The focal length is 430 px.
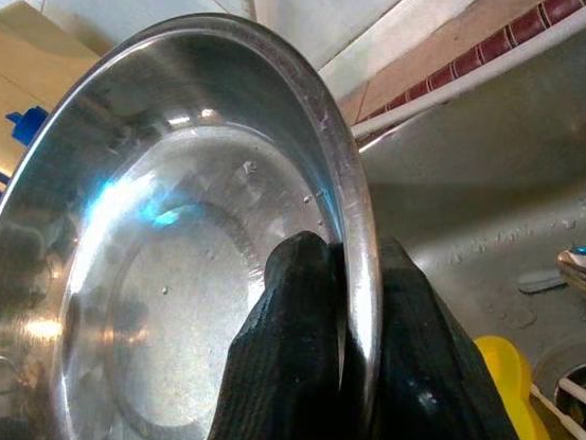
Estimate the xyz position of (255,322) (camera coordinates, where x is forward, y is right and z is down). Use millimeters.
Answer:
(66, -6, 16)

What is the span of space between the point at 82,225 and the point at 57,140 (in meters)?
0.037

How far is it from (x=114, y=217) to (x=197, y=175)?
0.049 metres

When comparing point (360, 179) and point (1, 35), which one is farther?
point (1, 35)

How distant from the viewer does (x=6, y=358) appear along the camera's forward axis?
0.170 m

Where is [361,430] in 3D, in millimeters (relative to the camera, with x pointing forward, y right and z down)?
(64, 10, 32)

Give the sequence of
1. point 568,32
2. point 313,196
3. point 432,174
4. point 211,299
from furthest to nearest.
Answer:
point 432,174 → point 568,32 → point 211,299 → point 313,196

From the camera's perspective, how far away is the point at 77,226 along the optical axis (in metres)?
0.184

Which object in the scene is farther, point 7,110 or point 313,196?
point 7,110

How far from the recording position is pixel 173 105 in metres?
0.153

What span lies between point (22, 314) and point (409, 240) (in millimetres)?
313

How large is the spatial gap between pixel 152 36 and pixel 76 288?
0.372 feet

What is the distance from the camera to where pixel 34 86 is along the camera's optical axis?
1.185ft

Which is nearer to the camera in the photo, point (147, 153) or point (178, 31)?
point (178, 31)

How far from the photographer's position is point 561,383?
273 millimetres

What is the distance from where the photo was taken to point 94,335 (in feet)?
0.571

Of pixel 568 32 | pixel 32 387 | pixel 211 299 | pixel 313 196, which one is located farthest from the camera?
pixel 568 32

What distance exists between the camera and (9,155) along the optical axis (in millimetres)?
335

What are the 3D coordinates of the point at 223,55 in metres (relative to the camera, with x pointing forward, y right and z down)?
(0.117, -0.019, -0.045)

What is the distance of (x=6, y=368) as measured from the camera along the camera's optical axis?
0.553 feet

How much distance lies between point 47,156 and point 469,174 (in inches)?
11.04

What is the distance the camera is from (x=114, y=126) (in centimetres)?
16.6

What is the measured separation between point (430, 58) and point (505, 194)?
0.395 ft
